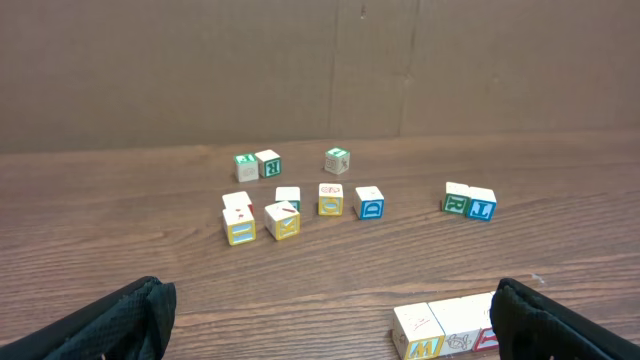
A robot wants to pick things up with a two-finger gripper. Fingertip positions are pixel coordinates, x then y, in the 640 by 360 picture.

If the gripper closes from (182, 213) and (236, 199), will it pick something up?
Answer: No

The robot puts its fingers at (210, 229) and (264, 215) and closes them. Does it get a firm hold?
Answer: Yes

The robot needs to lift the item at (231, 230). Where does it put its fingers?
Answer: [[215, 228], [261, 218]]

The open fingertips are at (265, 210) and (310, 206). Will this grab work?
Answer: Yes

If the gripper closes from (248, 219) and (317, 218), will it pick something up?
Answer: No

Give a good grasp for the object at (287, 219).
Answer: [[260, 217], [308, 219]]

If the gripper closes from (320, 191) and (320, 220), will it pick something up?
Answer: Yes

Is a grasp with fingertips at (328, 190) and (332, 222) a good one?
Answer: Yes

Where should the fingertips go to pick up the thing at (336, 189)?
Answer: [[313, 201], [345, 201]]

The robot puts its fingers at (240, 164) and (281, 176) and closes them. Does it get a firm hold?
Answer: Yes

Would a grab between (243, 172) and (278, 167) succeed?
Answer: No

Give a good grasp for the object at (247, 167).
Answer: [[231, 177], [282, 166]]

